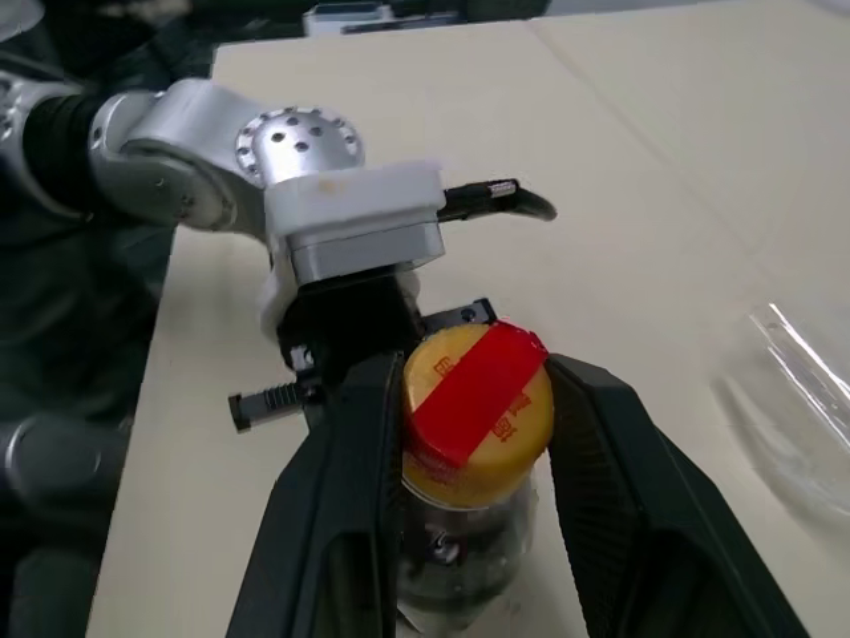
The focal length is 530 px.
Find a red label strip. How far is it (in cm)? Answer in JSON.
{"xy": [477, 388], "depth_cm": 8.5}
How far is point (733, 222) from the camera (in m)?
0.371
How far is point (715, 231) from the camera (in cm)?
36.4
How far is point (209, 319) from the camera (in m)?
0.321
